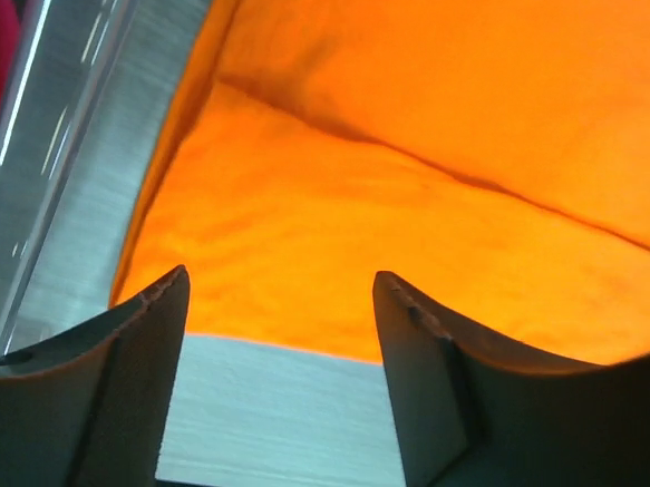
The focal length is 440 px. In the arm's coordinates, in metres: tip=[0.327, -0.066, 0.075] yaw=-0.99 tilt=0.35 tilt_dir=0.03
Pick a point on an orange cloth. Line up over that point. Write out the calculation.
Orange cloth: pixel (425, 116)
Where the gripper would land: (261, 193)
Error right in the image ≈ 0.071 m
Error up in the image ≈ 0.032 m
Image right, in the arm's axes = (cos(yaw), sin(yaw)) = (cos(-0.99), sin(-0.99)) = (0.549, -0.836)
Image up, in the arm's axes = (-sin(yaw), cos(yaw)) = (0.836, 0.549)
Move = error right × image right + error up × image up = 0.071 × (0.549, -0.836) + 0.032 × (0.836, 0.549) = (0.066, -0.042) m
Goal = tip + move = (0.327, -0.066) + (0.066, -0.042) = (0.393, -0.108) m
Length of the move = √(0.066² + (-0.042)²) = 0.078 m
Lined up already (within 0.02 m)? 0.078 ≥ 0.02, so no
